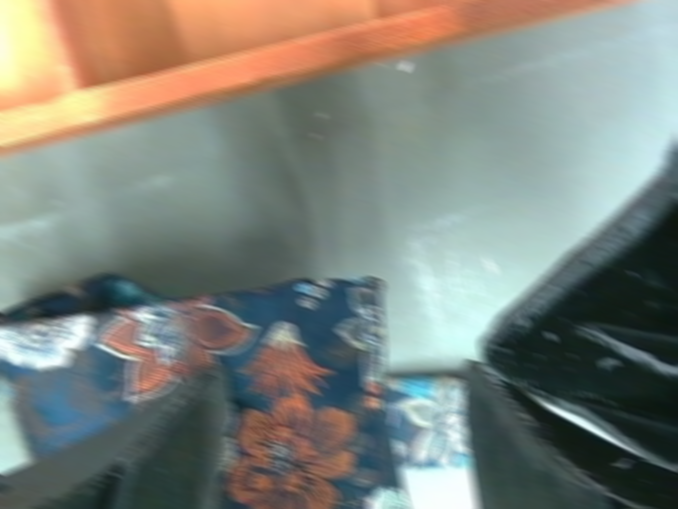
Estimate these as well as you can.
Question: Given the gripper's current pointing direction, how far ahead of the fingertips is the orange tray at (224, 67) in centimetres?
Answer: 4.7 centimeters

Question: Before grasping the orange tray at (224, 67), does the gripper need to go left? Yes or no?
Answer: yes

